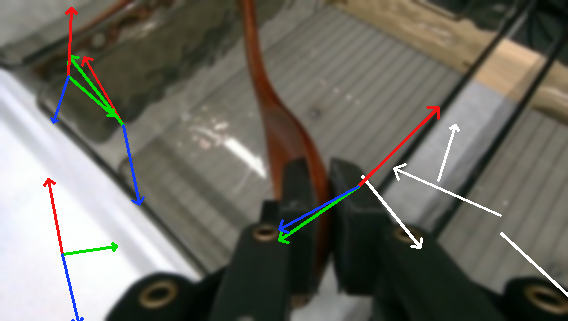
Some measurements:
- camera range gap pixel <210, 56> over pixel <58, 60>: 0.060 m
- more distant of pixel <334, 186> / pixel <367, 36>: pixel <367, 36>
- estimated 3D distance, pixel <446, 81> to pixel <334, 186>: 0.213 m
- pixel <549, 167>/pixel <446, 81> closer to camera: pixel <549, 167>
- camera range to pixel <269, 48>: 0.271 m
